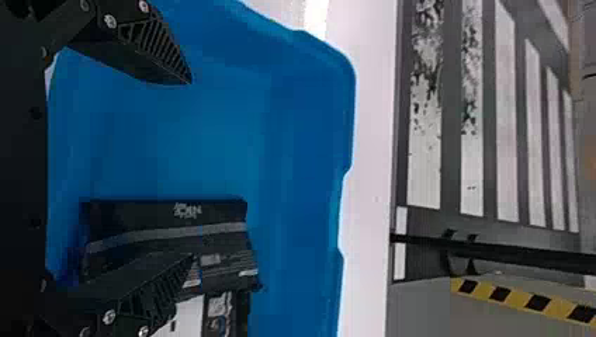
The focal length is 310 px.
### Which one is closer to the lens, pixel (243, 97) or the black package located at (165, 216), in this image?
the black package located at (165, 216)

### I'm trying to figure out if pixel (117, 98) or pixel (457, 23) is closer to the camera. Which?
pixel (117, 98)

### I'm trying to figure out how much farther back pixel (557, 24) is than pixel (519, 62). Any idea? Measure in mm.
1288 mm

### I need the actual distance from the black package located at (165, 216) to pixel (557, 24), not the on-screen one. Measure in mm.
6530 mm

### What's the z-distance of pixel (248, 86) from the camera? Measure in mm.
326 mm

### how far away is pixel (290, 242) from the camera in this shot
Measure in mm.
325 mm

